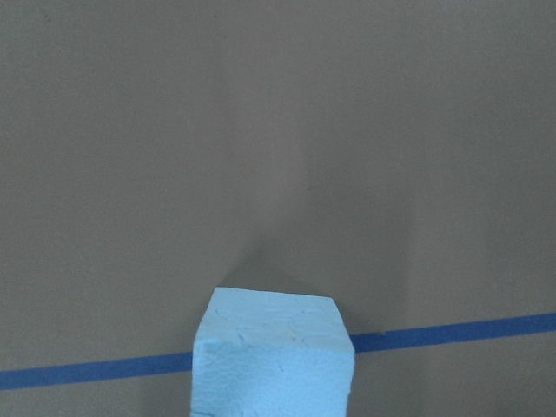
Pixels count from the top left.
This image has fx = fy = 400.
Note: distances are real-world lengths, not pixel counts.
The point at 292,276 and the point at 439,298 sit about 0.076 meters from each other.
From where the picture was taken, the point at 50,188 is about 0.193 meters away.
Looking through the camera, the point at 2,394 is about 0.204 meters away.
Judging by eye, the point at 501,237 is 0.203 meters from the camera.
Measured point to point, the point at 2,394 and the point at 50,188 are 0.110 meters apart.
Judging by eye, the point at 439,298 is 0.205 meters from the camera.
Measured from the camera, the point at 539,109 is 0.196 meters away.
